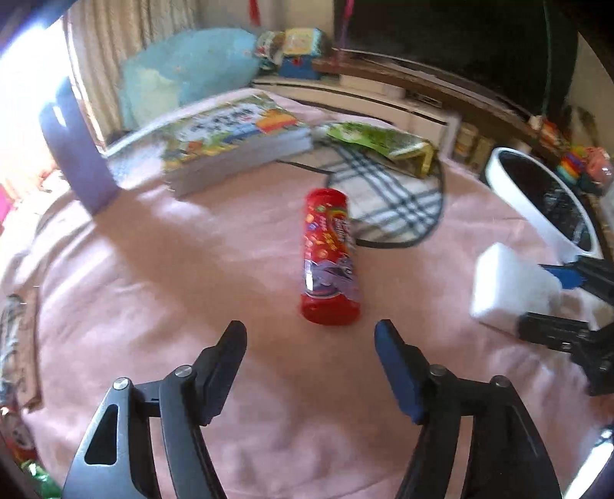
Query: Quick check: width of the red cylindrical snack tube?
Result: 2.7cm or so.
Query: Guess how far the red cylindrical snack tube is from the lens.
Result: Around 12.9cm.
